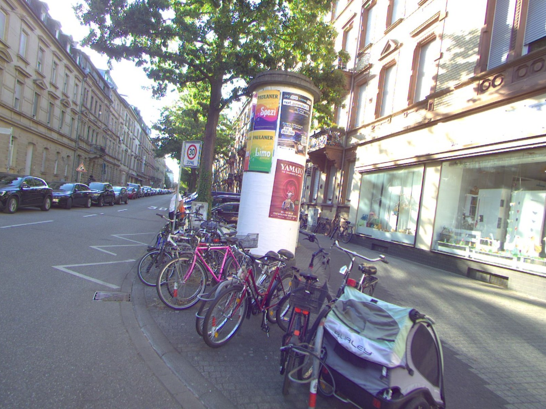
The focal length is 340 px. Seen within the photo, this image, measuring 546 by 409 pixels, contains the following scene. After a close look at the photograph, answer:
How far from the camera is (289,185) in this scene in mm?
7206

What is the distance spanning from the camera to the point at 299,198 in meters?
7.45

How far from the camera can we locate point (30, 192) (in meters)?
13.7

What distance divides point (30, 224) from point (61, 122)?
2642 cm

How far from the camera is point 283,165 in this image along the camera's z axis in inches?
282

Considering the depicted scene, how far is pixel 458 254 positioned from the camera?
377 inches

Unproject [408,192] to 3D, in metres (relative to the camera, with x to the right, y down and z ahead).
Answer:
(5.14, -0.42, 12.95)

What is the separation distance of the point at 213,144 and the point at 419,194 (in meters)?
7.73

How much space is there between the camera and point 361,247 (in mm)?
14388

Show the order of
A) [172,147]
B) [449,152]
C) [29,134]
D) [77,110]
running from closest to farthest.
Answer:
[449,152]
[29,134]
[172,147]
[77,110]

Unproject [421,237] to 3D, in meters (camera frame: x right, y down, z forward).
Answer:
(4.82, 1.03, 11.05)

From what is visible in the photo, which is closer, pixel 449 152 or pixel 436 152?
pixel 449 152

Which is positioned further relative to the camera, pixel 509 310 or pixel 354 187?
pixel 354 187

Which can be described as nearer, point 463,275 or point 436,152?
point 463,275

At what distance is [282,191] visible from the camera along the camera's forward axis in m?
7.15

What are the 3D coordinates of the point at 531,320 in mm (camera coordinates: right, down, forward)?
(4256, 1844, 5583)

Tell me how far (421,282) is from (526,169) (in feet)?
19.5

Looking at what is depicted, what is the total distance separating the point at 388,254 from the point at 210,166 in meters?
7.43

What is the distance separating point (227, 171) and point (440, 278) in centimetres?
6134

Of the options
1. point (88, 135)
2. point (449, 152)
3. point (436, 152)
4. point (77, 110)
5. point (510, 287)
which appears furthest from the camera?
point (88, 135)

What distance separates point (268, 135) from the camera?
717cm

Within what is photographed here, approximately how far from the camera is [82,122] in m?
37.3

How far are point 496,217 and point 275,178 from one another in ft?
21.7
